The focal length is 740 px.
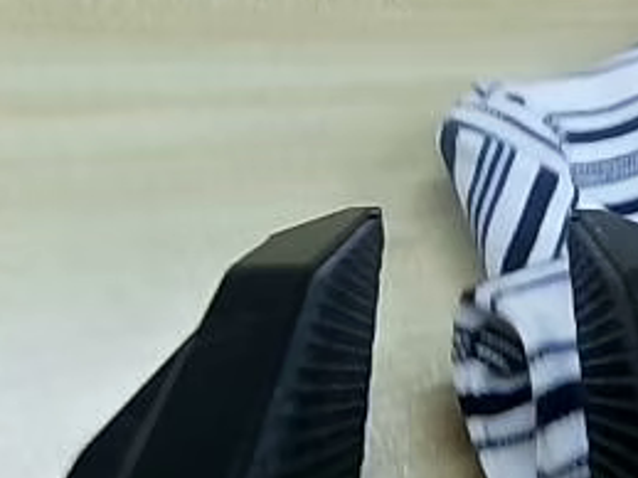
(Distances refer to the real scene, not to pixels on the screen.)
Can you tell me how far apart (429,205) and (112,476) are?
7.9cm

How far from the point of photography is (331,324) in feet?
0.25

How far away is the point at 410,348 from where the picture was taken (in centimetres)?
11.6

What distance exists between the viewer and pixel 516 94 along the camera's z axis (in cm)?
13.8

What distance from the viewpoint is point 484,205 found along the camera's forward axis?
0.11 m

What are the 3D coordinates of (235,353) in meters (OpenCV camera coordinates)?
(-0.007, 0.010, 0.070)

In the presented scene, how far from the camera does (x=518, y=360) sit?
10.8 cm

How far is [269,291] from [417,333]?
47 mm

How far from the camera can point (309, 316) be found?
0.07 meters

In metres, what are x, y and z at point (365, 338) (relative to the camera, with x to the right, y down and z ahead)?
(0.006, 0.013, 0.097)

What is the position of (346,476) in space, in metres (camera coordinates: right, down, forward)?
(0.003, 0.025, 0.082)

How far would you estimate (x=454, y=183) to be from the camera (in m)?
0.13

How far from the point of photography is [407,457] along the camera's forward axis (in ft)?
0.35

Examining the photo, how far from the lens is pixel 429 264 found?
12.5 centimetres

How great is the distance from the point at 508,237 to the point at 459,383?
0.02 metres
